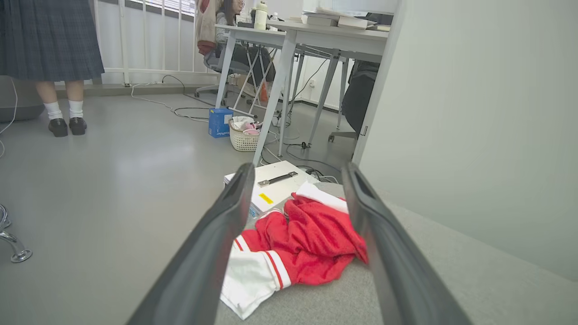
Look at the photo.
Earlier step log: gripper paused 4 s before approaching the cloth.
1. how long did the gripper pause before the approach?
4 s
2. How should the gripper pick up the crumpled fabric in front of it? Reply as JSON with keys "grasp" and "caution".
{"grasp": "pinch a raised fold and lift slowly", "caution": "avoid catching the flat item and the black object lying just behind it"}
3. I need to know: is the floor located at [136, 153] over 3000 millimeters from the camera? Yes or no?
No.
4. From the camera, how far is the surface at [297, 252] (mm)? No need to be exact.
290 millimeters.
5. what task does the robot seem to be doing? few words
Picking up a piece of clothing
6. The surface at [156, 150]: how much farther than the surface at [435, 219] (mm)? No need to be exact.
672 millimeters.
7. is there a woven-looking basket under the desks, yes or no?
Yes, there's a light-colored basket on the floor by the desk legs.
8. need distance the surface at [294, 206] to the floor located at [136, 153]
In mm, please. No need to be exact.
1279 millimeters.
